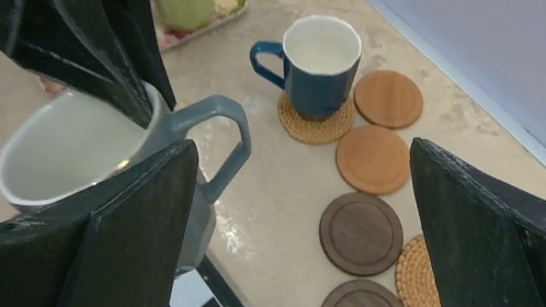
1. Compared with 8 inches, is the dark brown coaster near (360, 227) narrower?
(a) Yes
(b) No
(a)
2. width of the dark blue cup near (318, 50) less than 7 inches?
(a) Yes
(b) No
(a)
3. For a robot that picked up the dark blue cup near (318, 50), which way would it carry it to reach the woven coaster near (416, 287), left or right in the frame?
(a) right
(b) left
(a)
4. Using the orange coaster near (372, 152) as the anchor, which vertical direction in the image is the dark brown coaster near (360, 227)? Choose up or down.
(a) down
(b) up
(a)
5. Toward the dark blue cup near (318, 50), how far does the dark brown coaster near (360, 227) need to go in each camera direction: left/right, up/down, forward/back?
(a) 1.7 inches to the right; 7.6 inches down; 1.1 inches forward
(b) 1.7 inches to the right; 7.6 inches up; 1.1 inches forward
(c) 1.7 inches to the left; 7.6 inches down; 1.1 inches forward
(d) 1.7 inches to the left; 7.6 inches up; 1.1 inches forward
(d)
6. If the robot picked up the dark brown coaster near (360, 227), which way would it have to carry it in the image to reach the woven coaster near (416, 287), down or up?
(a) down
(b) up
(a)
